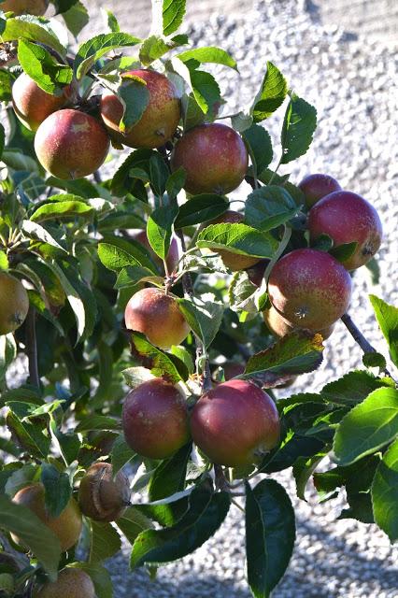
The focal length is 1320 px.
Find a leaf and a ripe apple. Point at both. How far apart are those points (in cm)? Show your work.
Leaf: at (183, 530), depth: about 104.5 cm
Ripe apple: at (235, 423), depth: about 101.4 cm
Difference across the image: about 9.6 cm
Depth difference = 104.5 - 101.4 = 3.1 cm
Total distance = sqrt(difference across the image^2 + depth difference^2) = sqrt(9.6^2 + 3.1^2) = 10.1 cm
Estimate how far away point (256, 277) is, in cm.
121.7
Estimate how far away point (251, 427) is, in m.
1.02
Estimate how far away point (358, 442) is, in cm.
99.3
